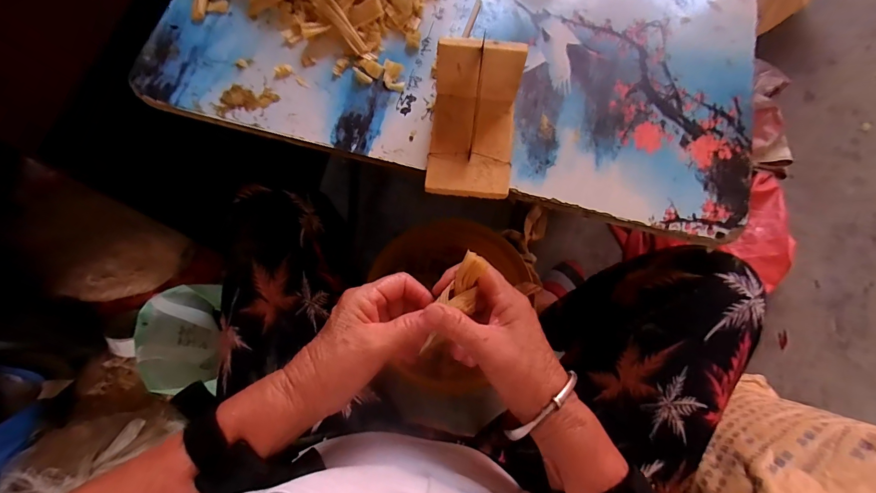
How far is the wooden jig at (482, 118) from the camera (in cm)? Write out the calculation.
Edge pixels: (483, 39), (468, 196)
Real span ≈ 13.6 cm
Apparent span = √((483 - 468)² + (196 - 39)²) = 158 px
Focal length ≈ 390 px
Distance from the camera = focal length · real span / apparent span = 390 · 13.6 / 158 = 33.6 cm
